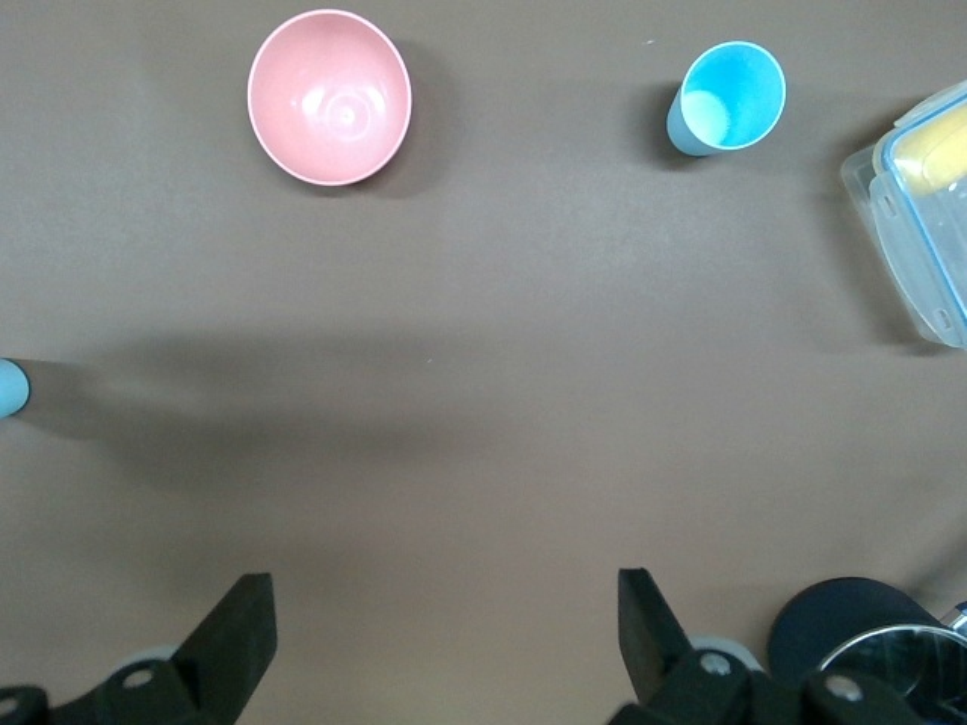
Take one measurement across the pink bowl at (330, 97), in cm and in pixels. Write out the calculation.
True size ≈ 13.5 cm
Edge pixels: (248, 97), (411, 97)
Size in pixels = 411 - 248 = 163 px
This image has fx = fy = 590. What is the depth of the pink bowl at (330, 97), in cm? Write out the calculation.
Depth = focal length × true size / size in pixels = 590 × 13.5 / 163 = 48.9 cm
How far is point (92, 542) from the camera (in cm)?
60.3
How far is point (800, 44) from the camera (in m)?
0.491
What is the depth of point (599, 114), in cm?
50.8
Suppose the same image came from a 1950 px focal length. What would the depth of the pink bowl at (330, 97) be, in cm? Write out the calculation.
Depth = focal length × true size / size in pixels = 1950 × 13.5 / 163 = 161.5 cm
